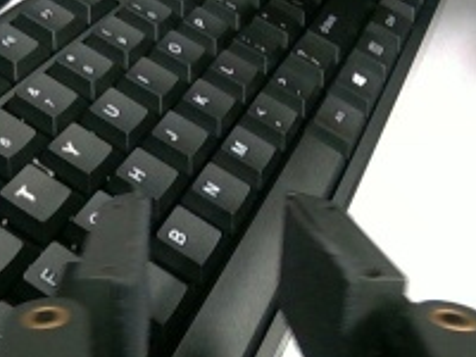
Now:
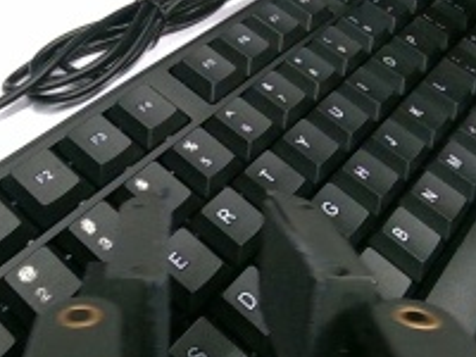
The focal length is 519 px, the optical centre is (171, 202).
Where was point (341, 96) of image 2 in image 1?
[118, 92]
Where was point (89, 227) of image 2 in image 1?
out of view
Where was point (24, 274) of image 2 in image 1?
out of view
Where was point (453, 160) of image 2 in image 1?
[239, 147]
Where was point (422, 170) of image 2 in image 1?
[204, 164]
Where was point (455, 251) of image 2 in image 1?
[241, 244]
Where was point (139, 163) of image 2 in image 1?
out of view
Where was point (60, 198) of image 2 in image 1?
out of view
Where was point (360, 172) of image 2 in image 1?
[135, 175]
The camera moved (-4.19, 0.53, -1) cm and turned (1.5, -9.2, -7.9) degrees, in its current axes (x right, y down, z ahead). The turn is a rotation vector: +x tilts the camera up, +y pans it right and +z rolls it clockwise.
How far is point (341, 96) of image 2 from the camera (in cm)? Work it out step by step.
Match in image 1: (118, 92)
Lens distortion: small
Without the rotation = (118, 92) rotated by (-1.5, 9.2, 7.9) degrees = (216, 106)
Parallax in x = 216 - 341 = -125 px
Pixels from centre = 216 - 171 = 45 px
Depth = (focal length * move right - pixels from centre * move ahead) / parallax = (519 * (-4.19) - 45 * (-1)) / (-125) = (-2174.61 - (-45)) / (-125) = -2129.61 / (-125) = 17.0 cm
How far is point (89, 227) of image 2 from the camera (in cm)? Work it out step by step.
Match in image 1: out of view, so can't triangulate
Estimated depth ~ 12.8 cm
